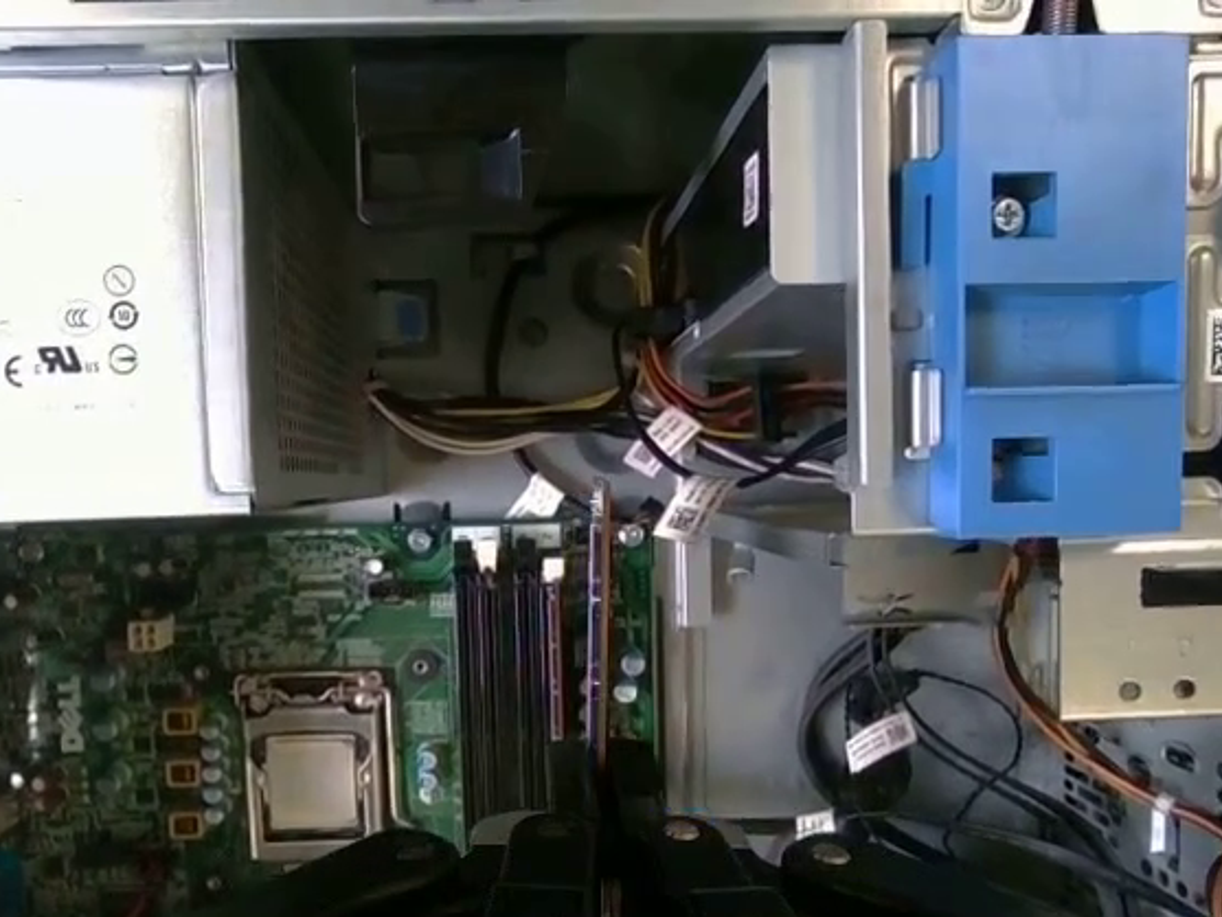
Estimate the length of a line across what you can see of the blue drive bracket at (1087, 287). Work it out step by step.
Real size ≈ 4.2 cm
Endpoints: (922, 287), (1183, 287)
Apparent size = 1183 - 922 = 261 px
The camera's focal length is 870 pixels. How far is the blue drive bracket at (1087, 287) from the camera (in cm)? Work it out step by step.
Distance = focal length * real size / apparent size = 870 * 4.2 / 261 = 14.0 cm
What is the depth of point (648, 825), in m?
0.12
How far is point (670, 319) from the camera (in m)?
0.23
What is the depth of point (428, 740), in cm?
30.2
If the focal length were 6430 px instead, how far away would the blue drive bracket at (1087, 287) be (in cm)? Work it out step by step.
Distance = focal length * real size / apparent size = 6430 * 4.2 / 261 = 103.5 cm
